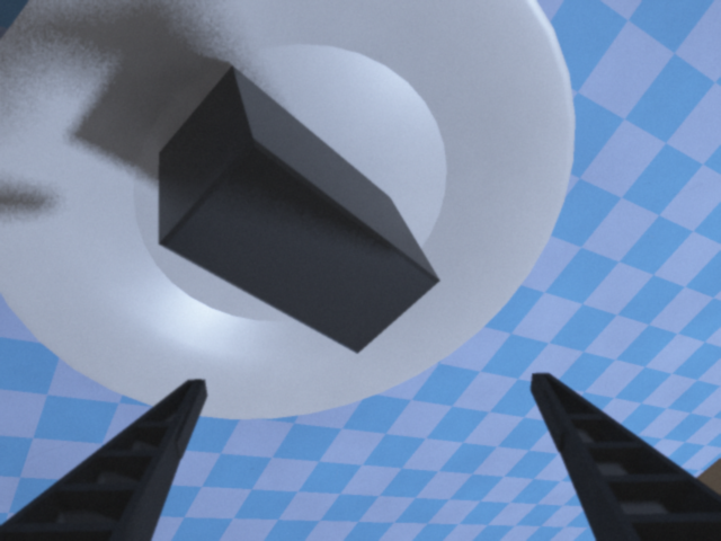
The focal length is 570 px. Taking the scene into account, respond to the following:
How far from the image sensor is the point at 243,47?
168mm

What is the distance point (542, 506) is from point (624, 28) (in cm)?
34.7

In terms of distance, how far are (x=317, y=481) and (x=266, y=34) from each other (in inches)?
9.75

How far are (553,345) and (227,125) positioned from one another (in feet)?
0.738

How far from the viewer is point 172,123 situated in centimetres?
17.7

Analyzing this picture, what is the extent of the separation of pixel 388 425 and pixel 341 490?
0.060m

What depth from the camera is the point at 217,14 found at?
157 millimetres

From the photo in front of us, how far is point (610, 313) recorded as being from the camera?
304mm

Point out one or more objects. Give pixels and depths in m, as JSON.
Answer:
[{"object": "plate", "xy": [356, 82], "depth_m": 0.185}, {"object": "block", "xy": [286, 218], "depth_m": 0.146}]

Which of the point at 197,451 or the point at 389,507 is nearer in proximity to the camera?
the point at 197,451

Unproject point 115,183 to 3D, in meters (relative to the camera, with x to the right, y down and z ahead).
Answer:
(-0.078, -0.028, 0.181)

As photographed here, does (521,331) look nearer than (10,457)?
No

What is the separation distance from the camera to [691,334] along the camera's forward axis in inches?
13.27

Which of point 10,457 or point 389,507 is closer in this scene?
point 10,457

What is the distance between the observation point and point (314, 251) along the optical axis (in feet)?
0.508

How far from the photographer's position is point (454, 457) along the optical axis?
350 mm

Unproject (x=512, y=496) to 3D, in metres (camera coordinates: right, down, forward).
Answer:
(0.107, 0.159, 0.403)

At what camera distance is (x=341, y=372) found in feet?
0.829
